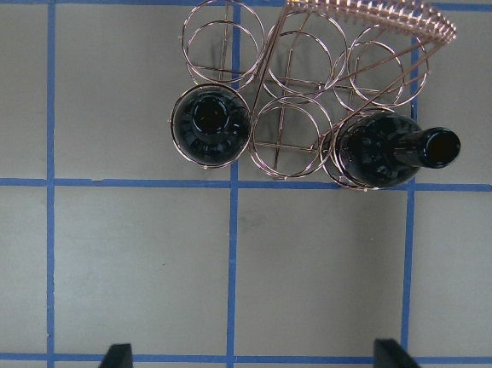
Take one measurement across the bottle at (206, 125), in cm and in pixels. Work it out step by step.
True size ~ 7.8 cm
Endpoints: (170, 125), (250, 125)
Size in the image = 250 - 170 = 80 px
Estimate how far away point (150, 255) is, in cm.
53.0
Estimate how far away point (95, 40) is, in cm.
51.4
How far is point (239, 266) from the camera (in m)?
0.531
